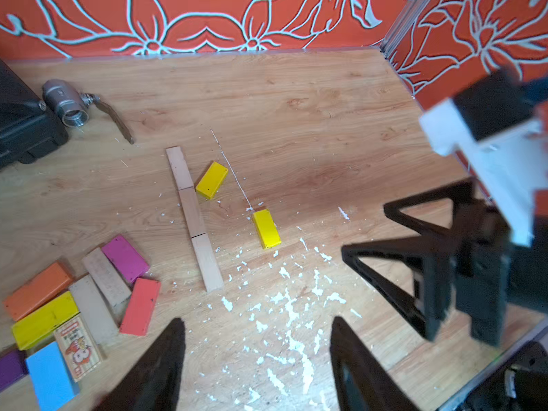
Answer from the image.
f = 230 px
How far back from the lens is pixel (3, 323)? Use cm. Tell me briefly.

About 24.9 centimetres from the camera.

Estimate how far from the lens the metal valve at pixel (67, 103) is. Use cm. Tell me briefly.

About 32.1 centimetres.

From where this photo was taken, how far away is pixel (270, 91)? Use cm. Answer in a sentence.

It's 51.2 centimetres away.

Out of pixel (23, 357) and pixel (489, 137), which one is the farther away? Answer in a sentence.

I'd go with pixel (23, 357).

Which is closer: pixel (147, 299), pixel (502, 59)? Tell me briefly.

Pixel (147, 299), I think.

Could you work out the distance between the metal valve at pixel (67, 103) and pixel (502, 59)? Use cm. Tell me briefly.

Best guess: 86.3 centimetres.

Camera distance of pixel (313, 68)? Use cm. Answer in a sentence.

I'd estimate 58.7 centimetres.

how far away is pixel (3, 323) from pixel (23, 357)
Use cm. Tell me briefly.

Around 4.7 centimetres.

